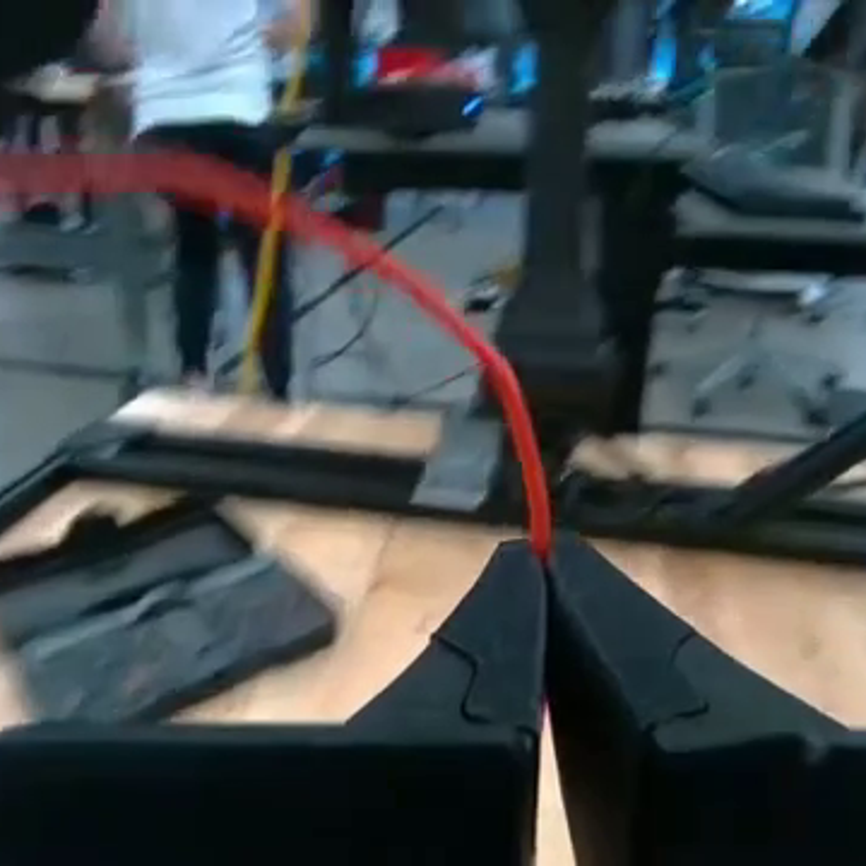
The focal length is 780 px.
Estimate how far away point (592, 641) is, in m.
0.07
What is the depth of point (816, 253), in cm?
87.8
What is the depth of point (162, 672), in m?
0.40
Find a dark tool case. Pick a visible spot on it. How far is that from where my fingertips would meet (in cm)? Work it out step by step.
Where the fingertips would meet: at (543, 576), depth: about 11.0 cm
Dark tool case: at (145, 614), depth: about 43.5 cm
Forward = object depth - fingertip depth = 43.5 - 11.0 = 32.5 cm
Right of the fingertips: about -19.2 cm
Down from the fingertips: about 7.9 cm
Total distance = sqrt(forward^2 + right^2 + down^2) = sqrt(32.5^2 + (-19.2)^2 + 7.9^2) = 38.6 cm
